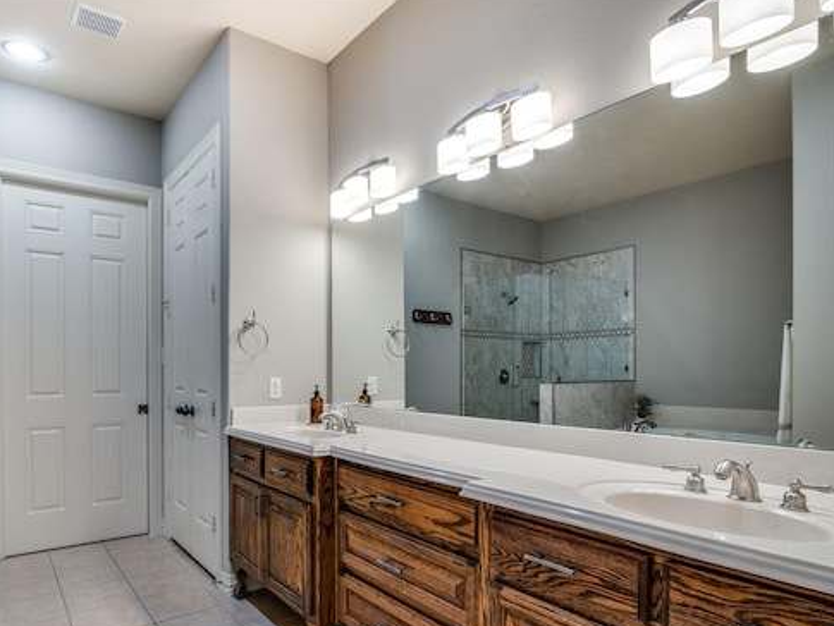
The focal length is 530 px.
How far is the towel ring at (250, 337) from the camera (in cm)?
267.8
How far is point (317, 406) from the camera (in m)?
2.79
